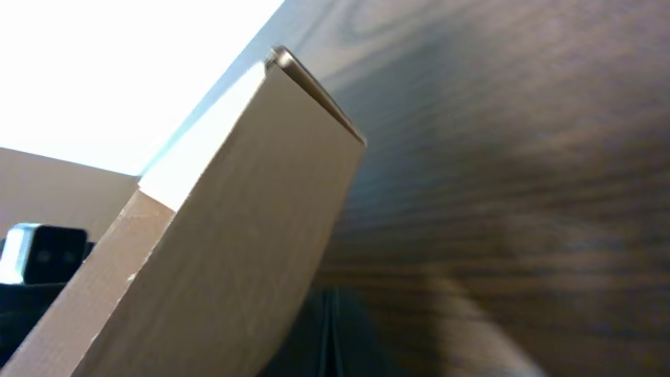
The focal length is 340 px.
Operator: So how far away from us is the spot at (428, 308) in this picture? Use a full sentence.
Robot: The z-distance from the camera to the spot at (428, 308) is 0.135 m.
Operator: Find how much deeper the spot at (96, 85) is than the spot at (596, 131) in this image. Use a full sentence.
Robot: From the camera, the spot at (96, 85) is more distant than the spot at (596, 131) by 0.372 m.
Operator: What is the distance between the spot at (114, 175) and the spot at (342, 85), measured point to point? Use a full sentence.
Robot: The segment joining the spot at (114, 175) and the spot at (342, 85) has a length of 0.813 m.
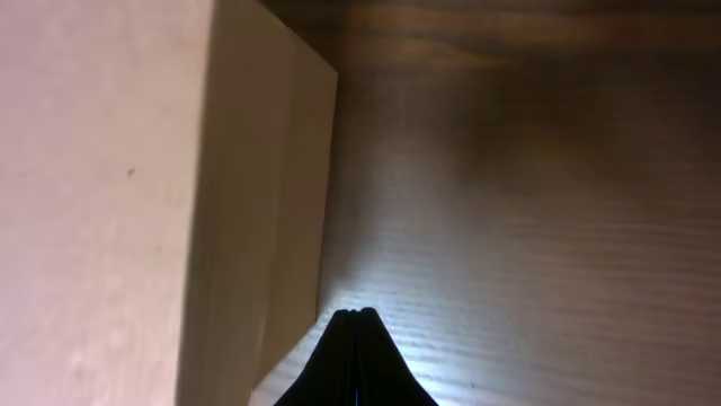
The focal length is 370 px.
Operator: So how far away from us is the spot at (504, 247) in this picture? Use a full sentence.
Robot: The z-distance from the camera to the spot at (504, 247) is 0.168 m.
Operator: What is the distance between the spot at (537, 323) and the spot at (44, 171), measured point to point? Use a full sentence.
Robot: The segment joining the spot at (537, 323) and the spot at (44, 171) has a length of 0.191 m.
